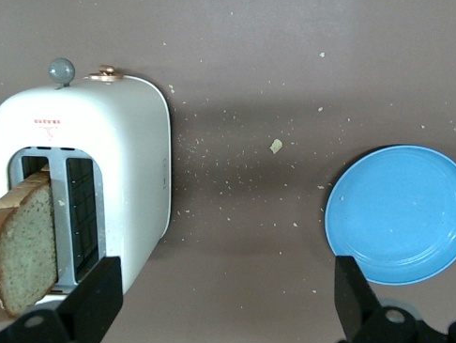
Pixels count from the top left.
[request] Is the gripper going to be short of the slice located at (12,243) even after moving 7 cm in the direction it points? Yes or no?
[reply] Yes.
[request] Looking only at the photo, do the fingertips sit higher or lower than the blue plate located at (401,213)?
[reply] The fingertips are lower in the photo.
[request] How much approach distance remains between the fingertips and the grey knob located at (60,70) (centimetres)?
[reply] 17.4 cm from the fingertips.
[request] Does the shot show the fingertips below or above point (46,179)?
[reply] The fingertips appear below point (46,179) in the shot.
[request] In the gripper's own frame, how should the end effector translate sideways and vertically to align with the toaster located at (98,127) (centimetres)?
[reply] Shift 12.7 cm left and 4.7 cm up.
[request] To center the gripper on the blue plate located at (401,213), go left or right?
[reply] My answer: right.
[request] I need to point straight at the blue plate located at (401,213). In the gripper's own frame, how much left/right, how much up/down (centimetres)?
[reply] Move 21.3 cm right and 8.6 cm down.
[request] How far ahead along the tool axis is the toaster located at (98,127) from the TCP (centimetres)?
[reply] The toaster located at (98,127) is 16.2 cm ahead.
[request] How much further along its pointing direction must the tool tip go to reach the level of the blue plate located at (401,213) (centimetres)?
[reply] Looks like 32.6 cm.
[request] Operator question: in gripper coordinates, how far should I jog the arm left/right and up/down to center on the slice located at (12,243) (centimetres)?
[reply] Shift 18.2 cm left and 4.3 cm down.
